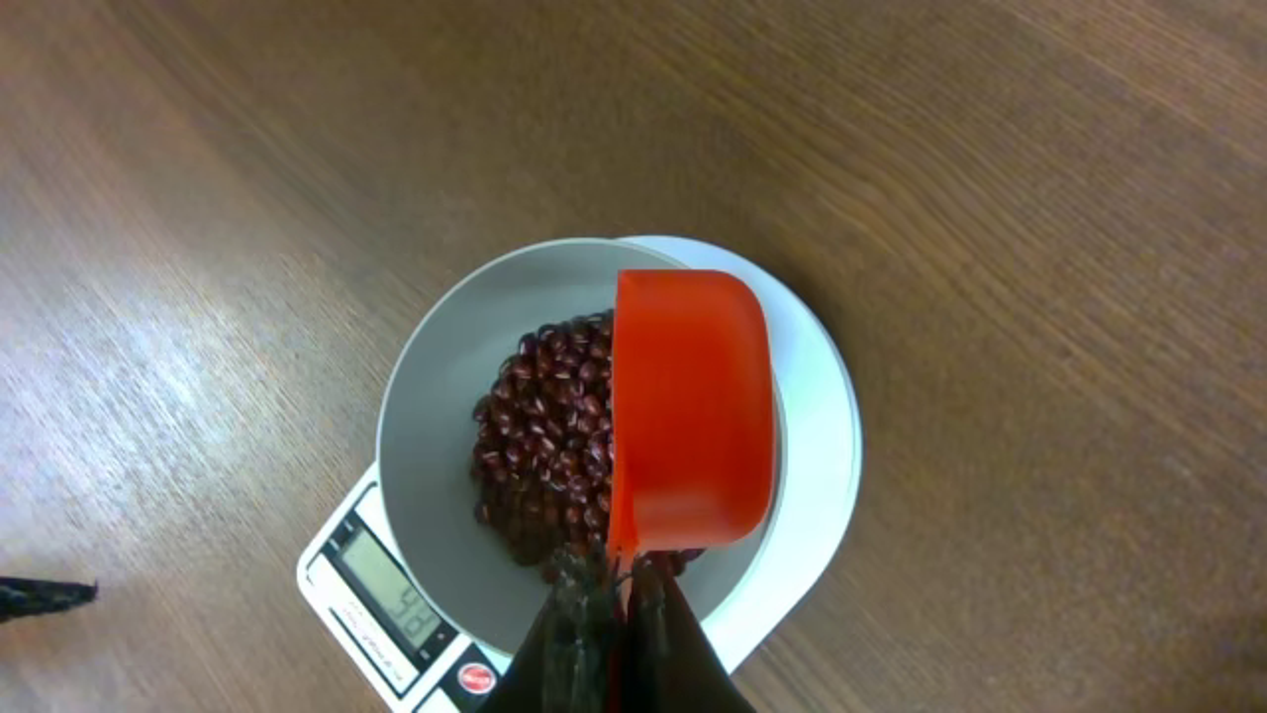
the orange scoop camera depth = 103 mm
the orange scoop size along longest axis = 47 mm
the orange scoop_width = 26 mm
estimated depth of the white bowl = 208 mm
